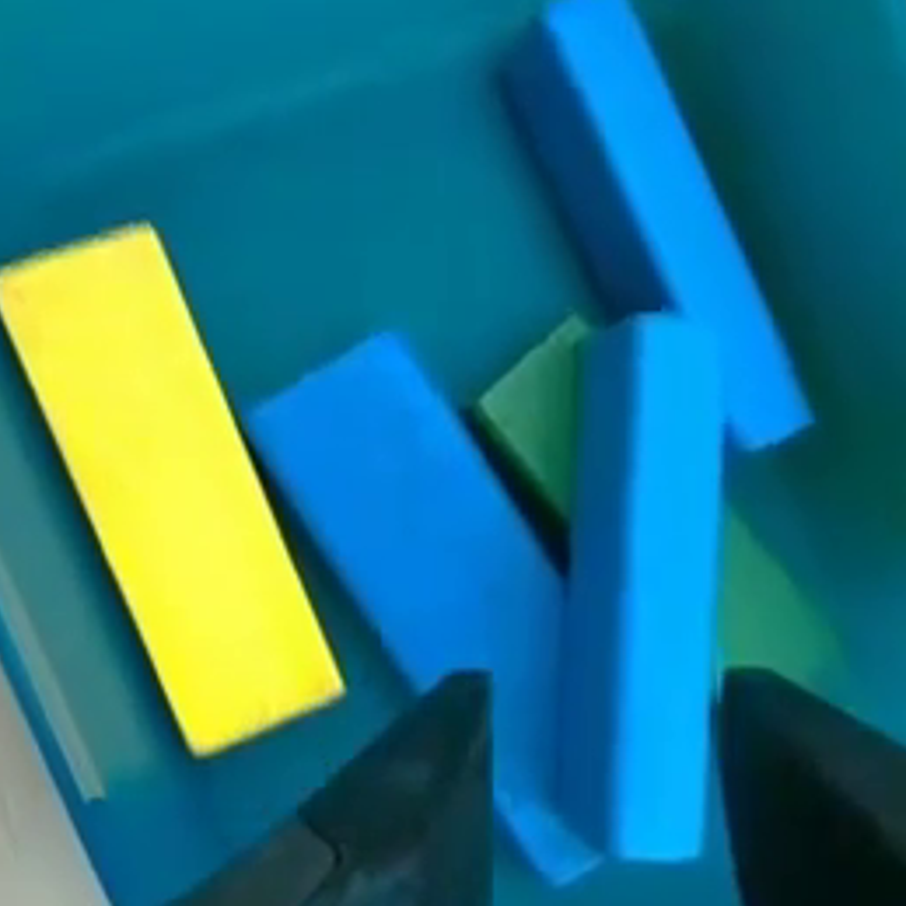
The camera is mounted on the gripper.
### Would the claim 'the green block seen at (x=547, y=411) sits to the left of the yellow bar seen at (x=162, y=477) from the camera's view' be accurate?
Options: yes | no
no

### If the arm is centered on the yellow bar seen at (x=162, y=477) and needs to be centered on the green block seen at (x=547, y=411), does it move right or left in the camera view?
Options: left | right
right

